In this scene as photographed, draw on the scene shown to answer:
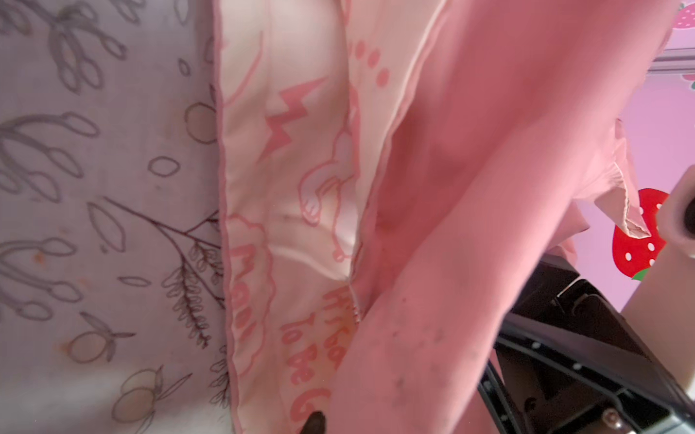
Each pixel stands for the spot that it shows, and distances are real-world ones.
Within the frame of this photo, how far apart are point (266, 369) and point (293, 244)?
0.042 meters

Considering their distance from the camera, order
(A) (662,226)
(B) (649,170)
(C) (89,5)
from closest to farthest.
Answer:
(C) (89,5)
(A) (662,226)
(B) (649,170)

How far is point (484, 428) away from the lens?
0.428 feet

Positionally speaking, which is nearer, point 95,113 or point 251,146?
point 95,113

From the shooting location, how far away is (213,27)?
8.4cm

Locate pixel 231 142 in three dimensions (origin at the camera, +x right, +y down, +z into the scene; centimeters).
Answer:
(-2.9, -1.7, 8.8)

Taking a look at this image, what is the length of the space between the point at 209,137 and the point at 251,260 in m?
0.034

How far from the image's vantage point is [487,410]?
124mm

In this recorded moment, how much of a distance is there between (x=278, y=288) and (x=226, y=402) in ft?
0.123

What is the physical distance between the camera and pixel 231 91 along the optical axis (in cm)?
8.5

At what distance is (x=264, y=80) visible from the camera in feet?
0.293

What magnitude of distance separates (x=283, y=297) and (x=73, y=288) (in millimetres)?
55

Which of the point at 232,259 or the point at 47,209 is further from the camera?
the point at 232,259

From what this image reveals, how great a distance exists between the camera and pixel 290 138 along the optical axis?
0.099 meters

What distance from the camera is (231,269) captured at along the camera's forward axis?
0.096 m

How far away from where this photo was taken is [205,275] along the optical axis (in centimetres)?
9.4

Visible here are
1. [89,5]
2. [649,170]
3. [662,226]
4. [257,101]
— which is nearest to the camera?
[89,5]

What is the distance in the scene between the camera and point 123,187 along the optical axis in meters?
0.077

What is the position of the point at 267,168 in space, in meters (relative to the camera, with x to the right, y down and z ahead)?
(-0.023, -0.013, 0.097)

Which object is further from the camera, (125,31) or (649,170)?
(649,170)

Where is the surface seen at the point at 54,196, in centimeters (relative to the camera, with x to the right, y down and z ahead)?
(-5.6, -0.3, 6.9)

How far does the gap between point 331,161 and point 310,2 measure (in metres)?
0.042
